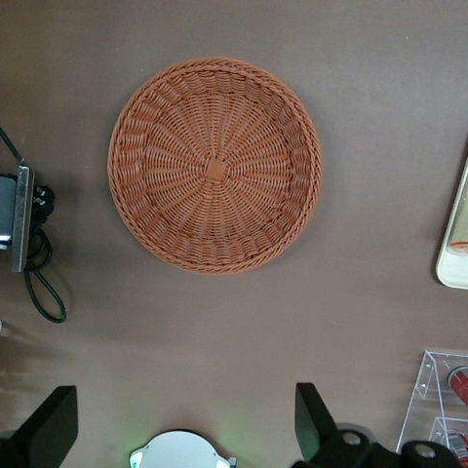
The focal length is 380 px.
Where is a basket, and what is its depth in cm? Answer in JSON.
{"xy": [215, 151], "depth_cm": 55.1}
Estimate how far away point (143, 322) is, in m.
0.639
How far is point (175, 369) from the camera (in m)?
0.662
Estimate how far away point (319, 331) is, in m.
0.637
